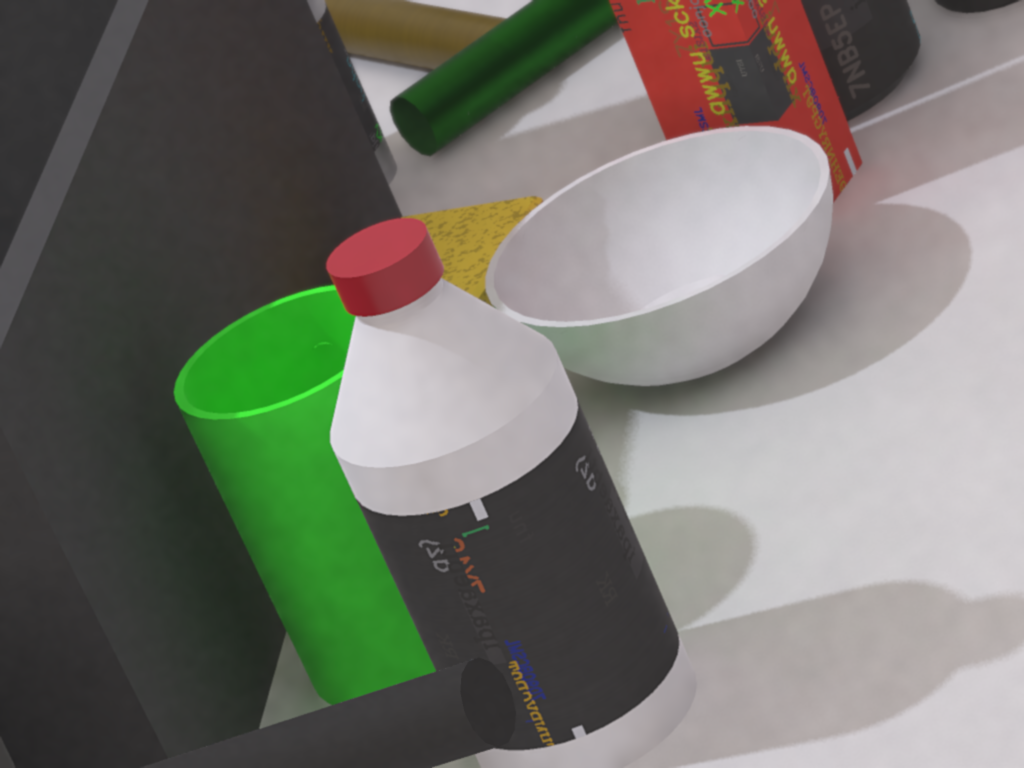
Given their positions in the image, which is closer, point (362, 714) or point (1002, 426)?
point (362, 714)

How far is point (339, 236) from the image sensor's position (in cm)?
152.8

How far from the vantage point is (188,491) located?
4.333ft

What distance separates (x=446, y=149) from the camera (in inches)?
64.76

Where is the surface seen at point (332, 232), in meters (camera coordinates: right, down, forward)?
(-0.064, -0.054, 1.522)

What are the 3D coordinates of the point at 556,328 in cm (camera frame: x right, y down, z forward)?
(1.4, -1.8, 137.8)

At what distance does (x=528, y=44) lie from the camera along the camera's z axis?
165.2 cm

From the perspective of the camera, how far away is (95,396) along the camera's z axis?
126.9cm

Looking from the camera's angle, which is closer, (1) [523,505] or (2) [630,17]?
(1) [523,505]

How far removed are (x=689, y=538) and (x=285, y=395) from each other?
0.435 feet

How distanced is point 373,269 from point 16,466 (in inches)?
4.64

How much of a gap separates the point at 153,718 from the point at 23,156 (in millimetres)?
403

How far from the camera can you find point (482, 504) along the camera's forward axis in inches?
46.68

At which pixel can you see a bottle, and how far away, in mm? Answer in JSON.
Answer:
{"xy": [499, 510], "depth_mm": 1188}

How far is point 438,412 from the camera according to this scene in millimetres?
1179

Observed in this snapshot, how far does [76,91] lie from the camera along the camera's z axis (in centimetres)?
158.1

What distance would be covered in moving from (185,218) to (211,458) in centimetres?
12.8

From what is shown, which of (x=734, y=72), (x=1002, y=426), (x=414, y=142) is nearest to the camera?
(x=1002, y=426)
